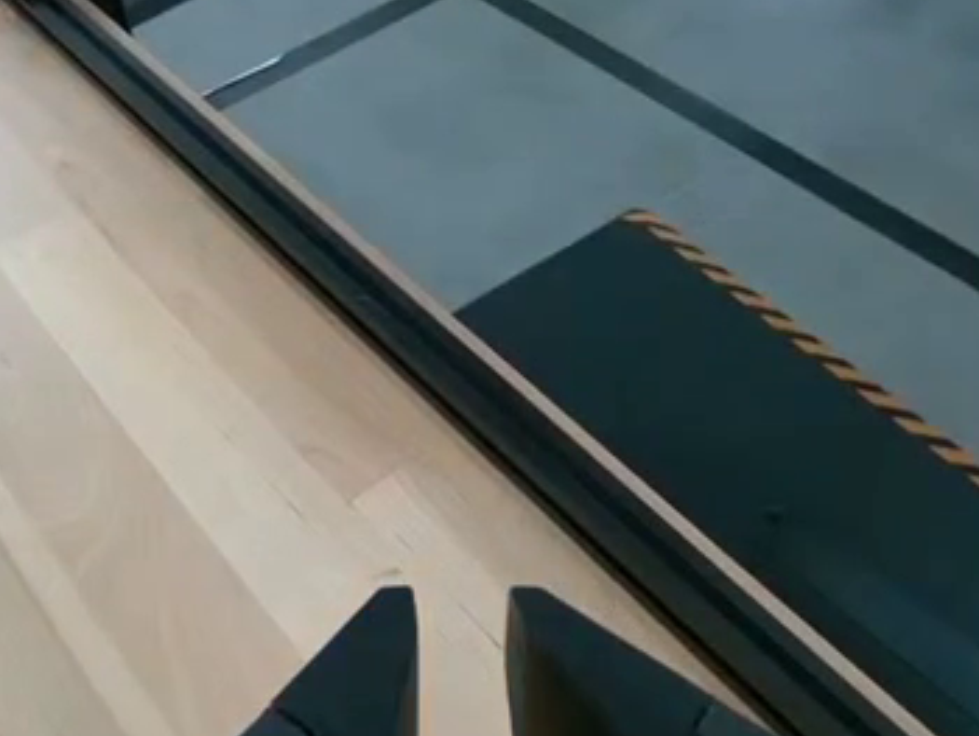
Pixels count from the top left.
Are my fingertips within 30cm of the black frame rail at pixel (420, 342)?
yes
